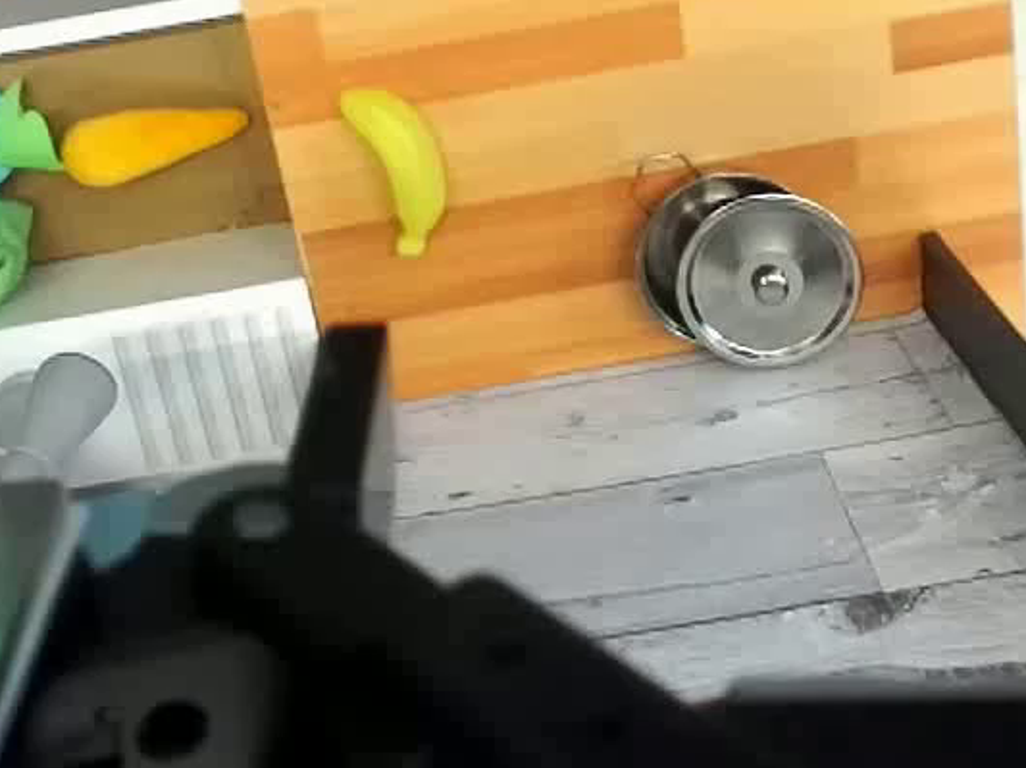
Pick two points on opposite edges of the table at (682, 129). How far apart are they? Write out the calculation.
Physical size ≈ 39.7 cm
Endpoints: (278, 175), (1015, 93)
Size in pixels = √((1015 - 278)² + (175 - 93)²) = 742 px
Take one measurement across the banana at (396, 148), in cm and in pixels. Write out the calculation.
Physical size ≈ 8.2 cm
Endpoints: (374, 91), (432, 236)
Size in pixels = √((432 - 374)² + (236 - 91)²) = 156 px
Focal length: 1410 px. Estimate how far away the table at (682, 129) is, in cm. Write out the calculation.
Depth = focal length · physical size / size in pixels = 1410 · 39.7 / 742 = 75.4 cm
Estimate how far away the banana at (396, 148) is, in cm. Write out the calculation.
Depth = focal length · physical size / size in pixels = 1410 · 8.2 / 156 = 74.1 cm
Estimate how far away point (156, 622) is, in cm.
11.1
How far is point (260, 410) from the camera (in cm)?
81.4
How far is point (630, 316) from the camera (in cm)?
79.4
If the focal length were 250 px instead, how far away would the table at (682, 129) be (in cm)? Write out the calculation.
Depth = focal length · physical size / size in pixels = 250 · 39.7 / 742 = 13.4 cm
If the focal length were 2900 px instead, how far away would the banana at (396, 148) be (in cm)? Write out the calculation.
Depth = focal length · physical size / size in pixels = 2900 · 8.2 / 156 = 152.4 cm
